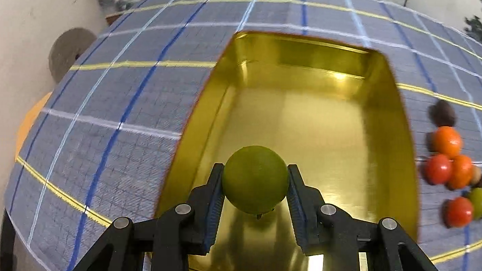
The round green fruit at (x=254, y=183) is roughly 3.5 cm across.
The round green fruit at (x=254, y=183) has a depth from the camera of 9.7 cm.
